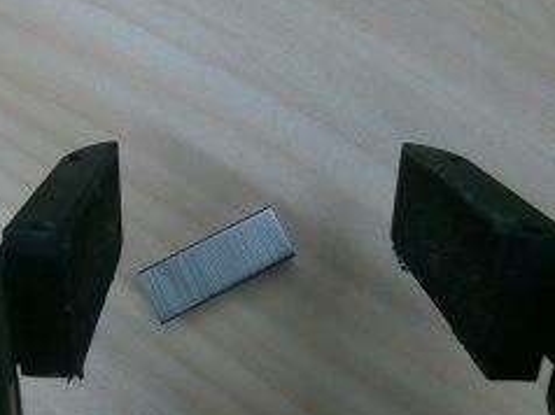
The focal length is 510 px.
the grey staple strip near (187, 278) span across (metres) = 0.012
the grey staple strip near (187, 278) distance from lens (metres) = 0.115
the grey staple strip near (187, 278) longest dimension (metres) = 0.033
